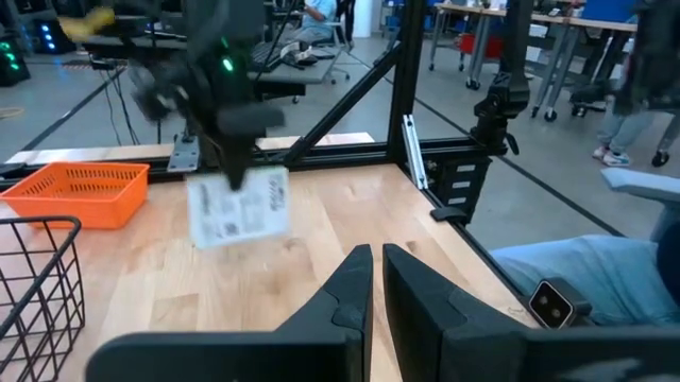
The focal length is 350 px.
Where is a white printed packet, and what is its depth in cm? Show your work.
Location: (235, 216)
Edges: (188, 213), (287, 201)
Size in pixels = sqrt((287 - 188)^2 + (213 - 201)^2) = 100 px
Physical size ≈ 11.4 cm
Distance = focal length * physical size / size in pixels = 350 * 11.4 / 100 = 39.9 cm
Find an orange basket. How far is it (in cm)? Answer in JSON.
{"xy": [90, 191], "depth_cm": 54.8}
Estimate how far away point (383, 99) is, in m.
3.662
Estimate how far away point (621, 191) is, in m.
0.818
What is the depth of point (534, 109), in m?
3.596
